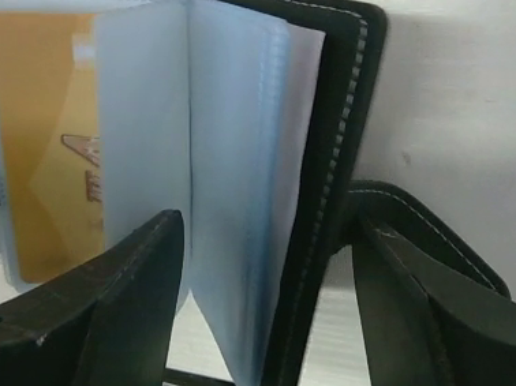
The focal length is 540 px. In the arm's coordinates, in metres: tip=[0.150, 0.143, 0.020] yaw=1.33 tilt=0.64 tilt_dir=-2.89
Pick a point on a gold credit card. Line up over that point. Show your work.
Gold credit card: pixel (41, 52)
Spot straight below the gripper: (266, 221)
Offset right in the picture ≈ -0.061 m
Offset up in the picture ≈ 0.045 m
Picture right, in the arm's axes = (cos(yaw), sin(yaw)) = (cos(1.33), sin(1.33)) = (0.238, 0.971)
Picture up, in the arm's axes = (-sin(yaw), cos(yaw)) = (-0.971, 0.238)
Move = offset right × picture right + offset up × picture up = -0.061 × (0.238, 0.971) + 0.045 × (-0.971, 0.238) = (-0.058, -0.049) m
Target = tip + move = (0.150, 0.143) + (-0.058, -0.049) = (0.092, 0.094) m
Distance to move = √((-0.058)² + (-0.049)²) = 0.076 m
Lined up before moving (within 0.02 m)? 0.076 ≥ 0.02, so no
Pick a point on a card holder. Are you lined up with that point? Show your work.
Card holder: pixel (329, 124)
Spot straight below the gripper: (266, 221)
Offset right in the picture ≈ 0.018 m
Offset up in the picture ≈ 0.031 m
Picture right, in the arm's axes = (cos(yaw), sin(yaw)) = (cos(1.33), sin(1.33)) = (0.238, 0.971)
Picture up, in the arm's axes = (-sin(yaw), cos(yaw)) = (-0.971, 0.238)
Move = offset right × picture right + offset up × picture up = 0.018 × (0.238, 0.971) + 0.031 × (-0.971, 0.238) = (-0.026, 0.025) m
Target = tip + move = (0.150, 0.143) + (-0.026, 0.025) = (0.124, 0.168) m
Distance to move = √((-0.026)² + 0.025²) = 0.036 m
Lined up (within 0.02 m)? 0.036 ≥ 0.02, so no
